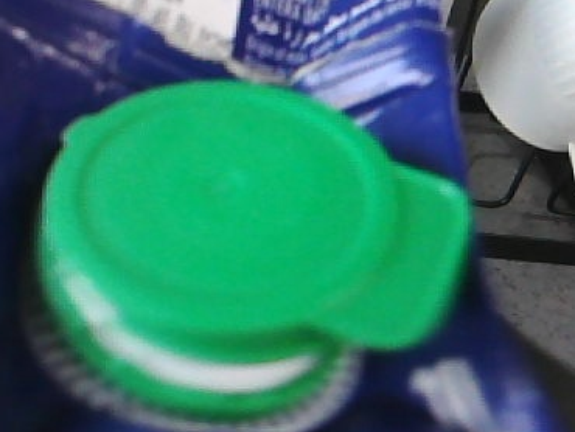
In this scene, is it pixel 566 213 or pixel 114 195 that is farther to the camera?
pixel 566 213

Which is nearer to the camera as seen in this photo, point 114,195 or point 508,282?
point 114,195

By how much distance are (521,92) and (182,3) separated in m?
0.268

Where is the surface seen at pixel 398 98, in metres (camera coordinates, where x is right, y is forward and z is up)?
(0.012, 0.081, 0.012)

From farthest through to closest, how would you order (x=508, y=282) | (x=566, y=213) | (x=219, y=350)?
(x=566, y=213), (x=508, y=282), (x=219, y=350)

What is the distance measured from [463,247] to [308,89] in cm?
2.7

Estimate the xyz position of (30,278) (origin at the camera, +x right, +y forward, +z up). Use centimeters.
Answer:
(-2.4, 7.2, -0.6)

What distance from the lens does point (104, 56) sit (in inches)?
3.18

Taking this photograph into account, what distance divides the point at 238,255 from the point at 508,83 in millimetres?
290

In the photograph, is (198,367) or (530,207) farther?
(530,207)

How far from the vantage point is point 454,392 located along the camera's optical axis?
7.2 cm

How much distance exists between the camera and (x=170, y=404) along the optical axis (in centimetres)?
6.8

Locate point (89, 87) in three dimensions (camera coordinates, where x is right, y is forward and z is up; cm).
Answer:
(-2.1, 8.0, 1.4)

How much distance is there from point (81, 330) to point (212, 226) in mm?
15

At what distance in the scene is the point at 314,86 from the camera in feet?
0.288

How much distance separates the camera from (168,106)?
0.245 feet

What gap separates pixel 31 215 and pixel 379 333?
0.035 m

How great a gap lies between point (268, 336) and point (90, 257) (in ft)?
0.054

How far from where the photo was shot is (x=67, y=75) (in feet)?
0.256

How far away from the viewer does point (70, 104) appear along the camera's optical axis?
0.078 meters

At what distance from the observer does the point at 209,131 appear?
7.4 centimetres

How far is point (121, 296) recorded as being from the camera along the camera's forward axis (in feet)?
0.207

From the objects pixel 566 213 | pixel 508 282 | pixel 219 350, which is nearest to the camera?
pixel 219 350
